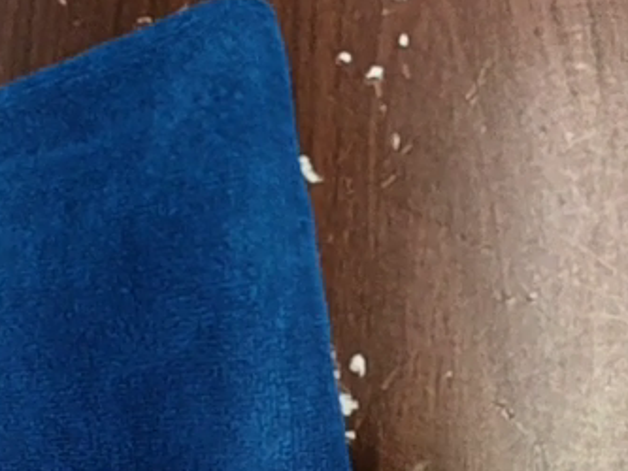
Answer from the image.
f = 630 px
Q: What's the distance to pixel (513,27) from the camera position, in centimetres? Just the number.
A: 12.7
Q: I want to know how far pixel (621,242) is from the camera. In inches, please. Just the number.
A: 4.6
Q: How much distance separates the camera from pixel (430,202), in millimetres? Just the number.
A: 124
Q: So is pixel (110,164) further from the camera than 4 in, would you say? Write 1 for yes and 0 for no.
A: 1
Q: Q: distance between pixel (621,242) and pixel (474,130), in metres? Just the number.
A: 0.038
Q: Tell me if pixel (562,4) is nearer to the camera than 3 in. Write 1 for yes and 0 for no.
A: 0
